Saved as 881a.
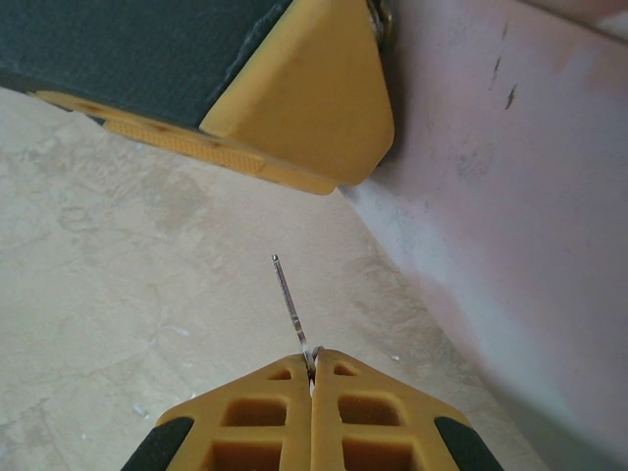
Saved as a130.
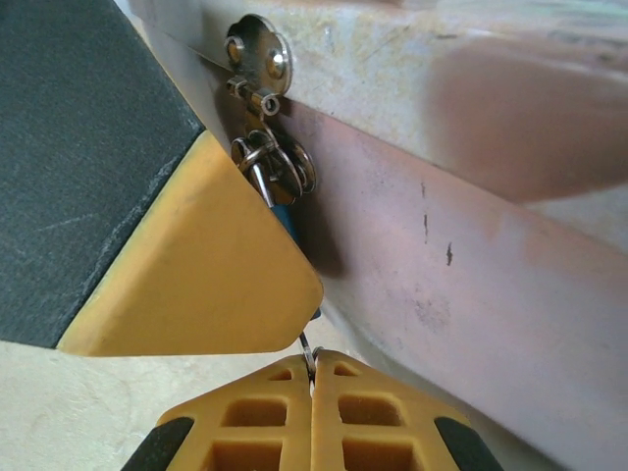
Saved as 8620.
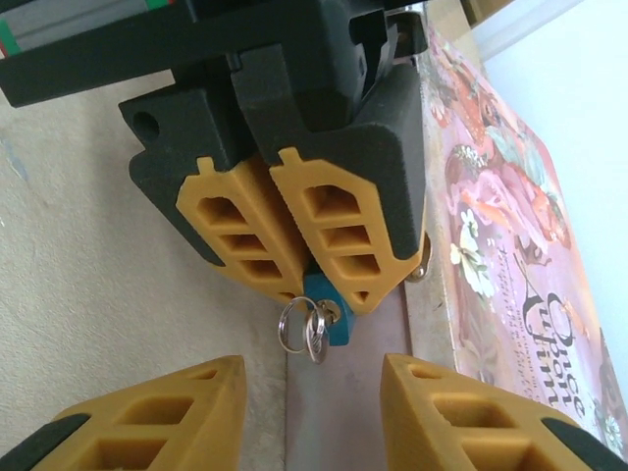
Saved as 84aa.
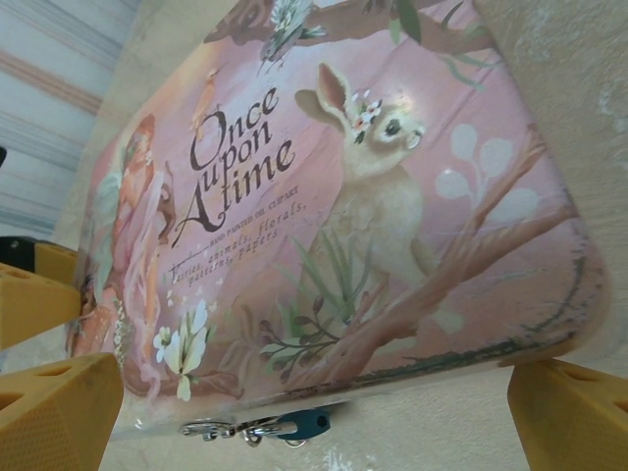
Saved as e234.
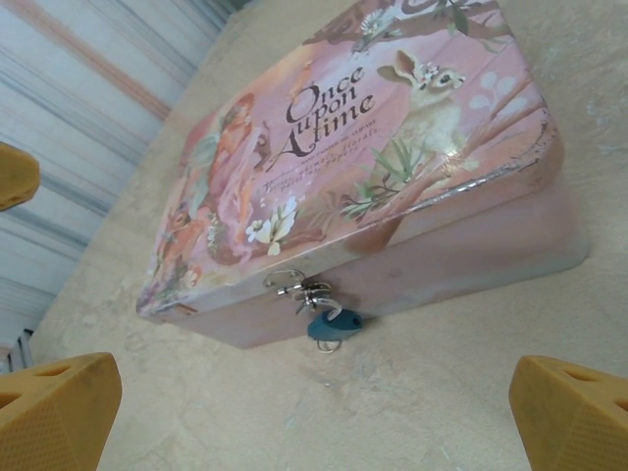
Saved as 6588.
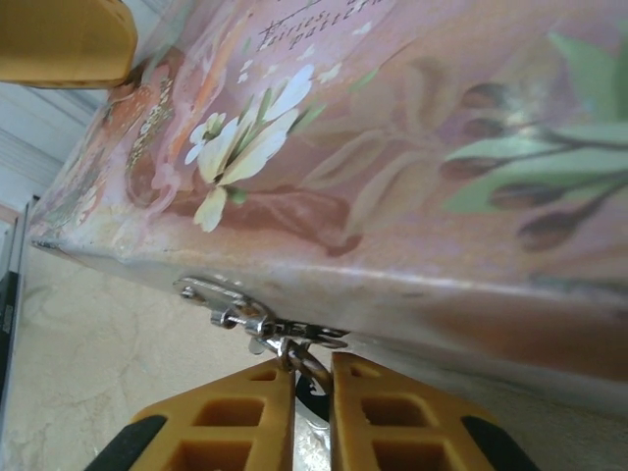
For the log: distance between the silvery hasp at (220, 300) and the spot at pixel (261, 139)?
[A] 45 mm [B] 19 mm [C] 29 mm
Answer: C
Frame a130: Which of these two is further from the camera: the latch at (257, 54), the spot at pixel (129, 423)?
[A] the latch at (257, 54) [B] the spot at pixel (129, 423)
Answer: B
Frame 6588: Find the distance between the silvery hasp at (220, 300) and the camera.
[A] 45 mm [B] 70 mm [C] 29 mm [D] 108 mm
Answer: B
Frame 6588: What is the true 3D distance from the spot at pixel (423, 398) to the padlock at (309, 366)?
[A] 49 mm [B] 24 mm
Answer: B
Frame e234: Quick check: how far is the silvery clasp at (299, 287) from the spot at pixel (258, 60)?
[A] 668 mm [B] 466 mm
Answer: B
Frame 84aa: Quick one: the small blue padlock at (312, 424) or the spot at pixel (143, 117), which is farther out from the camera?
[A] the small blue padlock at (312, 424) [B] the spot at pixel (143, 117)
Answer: B
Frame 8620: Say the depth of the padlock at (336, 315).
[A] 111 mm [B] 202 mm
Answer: A
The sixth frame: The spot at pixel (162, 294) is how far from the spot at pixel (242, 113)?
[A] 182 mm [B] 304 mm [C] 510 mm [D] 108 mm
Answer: A
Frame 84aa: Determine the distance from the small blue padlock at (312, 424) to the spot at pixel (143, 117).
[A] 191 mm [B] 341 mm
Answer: A
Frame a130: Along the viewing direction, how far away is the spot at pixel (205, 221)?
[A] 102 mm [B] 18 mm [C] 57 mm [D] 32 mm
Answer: C
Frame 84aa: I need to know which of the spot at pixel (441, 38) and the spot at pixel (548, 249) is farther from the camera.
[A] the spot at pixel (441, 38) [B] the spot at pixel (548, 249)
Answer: A
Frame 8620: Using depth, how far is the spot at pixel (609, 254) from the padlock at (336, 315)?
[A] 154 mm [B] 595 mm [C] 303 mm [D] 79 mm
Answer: B
